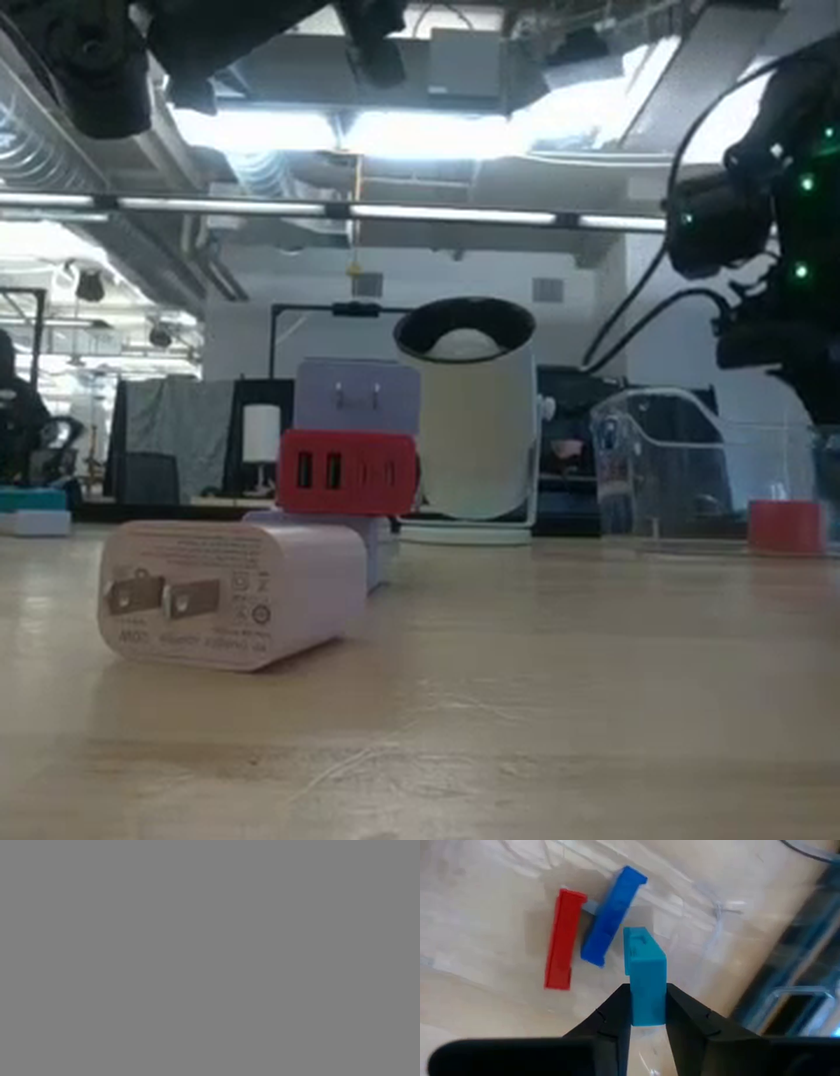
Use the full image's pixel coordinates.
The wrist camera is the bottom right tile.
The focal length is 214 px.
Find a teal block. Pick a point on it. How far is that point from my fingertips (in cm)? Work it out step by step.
Where the fingertips would meet: pixel (649, 993), depth ≈ 10.9 cm
Teal block: pixel (644, 971), depth ≈ 9.1 cm
Forward = object depth - fingertip depth = 9.1 - 10.9 = -1.8 cm
Right of the fingertips ≈ -0.4 cm
Down from the fingertips ≈ -1.2 cm
Distance = √(forward² + right² + down²) = √((-1.8)² + (-0.4)² + (-1.2)²) = 2.2 cm
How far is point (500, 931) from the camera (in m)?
0.15
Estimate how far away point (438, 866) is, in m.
0.13
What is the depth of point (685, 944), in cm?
18.5
